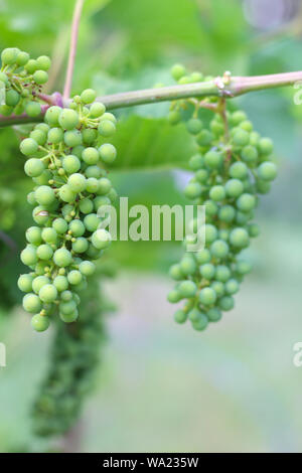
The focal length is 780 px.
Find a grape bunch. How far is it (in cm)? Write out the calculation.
Pixel: (224, 205)
Edges: (204, 328), (206, 79)
Size in pixels = √((206 − 204)² + (328 − 79)²) = 249 px
True size ≈ 11.5 cm
Distance = focal length × true size ÷ size in pixels = 780 × 11.5 ÷ 249 = 36.0 cm
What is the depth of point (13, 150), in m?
0.44
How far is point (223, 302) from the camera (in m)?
0.36
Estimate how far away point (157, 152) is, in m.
0.44
